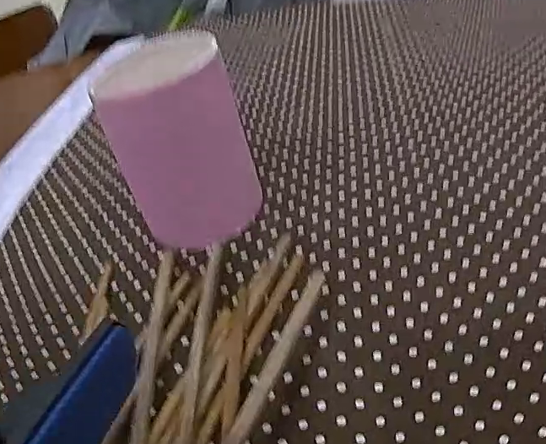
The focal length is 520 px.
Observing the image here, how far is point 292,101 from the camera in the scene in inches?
17.44

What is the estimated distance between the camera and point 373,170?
343 mm

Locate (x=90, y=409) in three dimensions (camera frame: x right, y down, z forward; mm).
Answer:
(-37, 37, 94)

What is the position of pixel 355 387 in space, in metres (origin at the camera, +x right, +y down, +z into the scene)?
(0.035, 0.074, 0.223)

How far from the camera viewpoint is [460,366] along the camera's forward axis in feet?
0.710

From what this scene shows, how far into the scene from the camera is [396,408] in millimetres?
210

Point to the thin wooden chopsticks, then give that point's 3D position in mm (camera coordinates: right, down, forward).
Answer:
[181,412], at (-44, 88, 228)

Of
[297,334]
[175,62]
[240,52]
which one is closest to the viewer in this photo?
[297,334]

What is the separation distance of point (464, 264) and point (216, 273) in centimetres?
13.4

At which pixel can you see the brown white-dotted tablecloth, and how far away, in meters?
(510, 177), 0.303 meters

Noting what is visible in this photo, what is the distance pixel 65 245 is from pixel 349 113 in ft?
0.794

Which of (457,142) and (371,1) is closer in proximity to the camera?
(457,142)

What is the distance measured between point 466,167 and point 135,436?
0.255m

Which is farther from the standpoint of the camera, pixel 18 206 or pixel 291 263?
pixel 18 206

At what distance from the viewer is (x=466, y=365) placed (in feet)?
0.707

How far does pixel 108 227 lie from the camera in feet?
1.194

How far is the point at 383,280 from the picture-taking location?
0.877 ft

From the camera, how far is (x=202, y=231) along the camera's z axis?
0.317 metres

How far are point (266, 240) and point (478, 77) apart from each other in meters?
0.245
